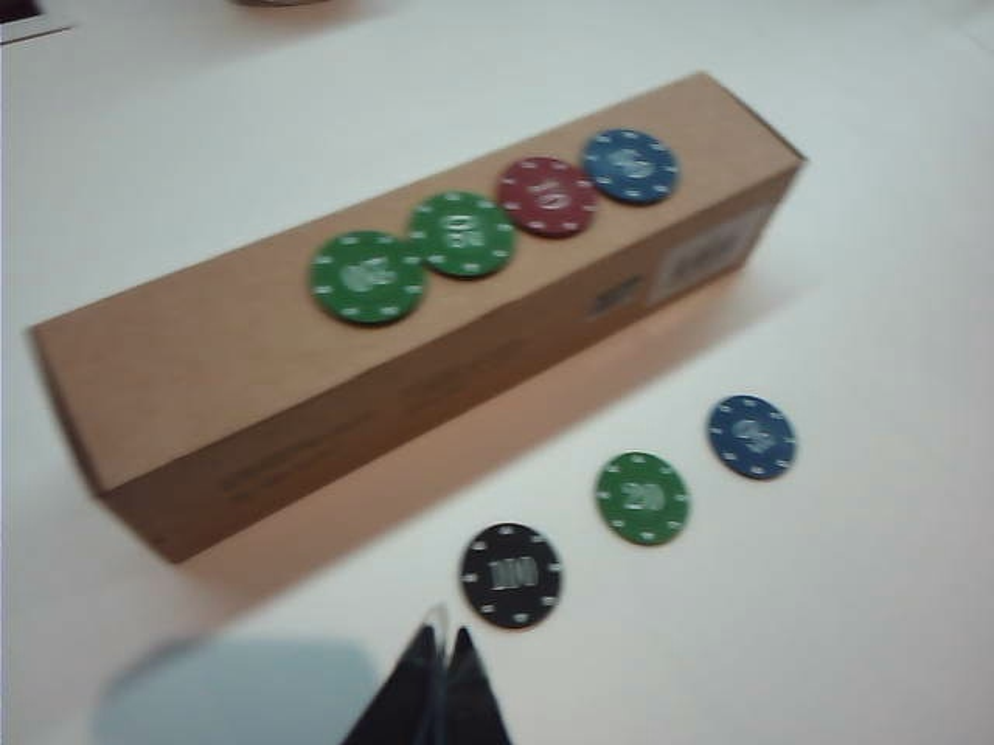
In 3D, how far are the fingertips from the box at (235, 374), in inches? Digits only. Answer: 5.8
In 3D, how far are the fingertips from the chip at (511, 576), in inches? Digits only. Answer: 6.8
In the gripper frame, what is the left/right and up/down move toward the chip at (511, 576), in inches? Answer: right by 0.3, down by 4.5
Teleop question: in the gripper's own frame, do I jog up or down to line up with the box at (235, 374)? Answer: down
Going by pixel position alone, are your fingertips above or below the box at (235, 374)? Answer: below
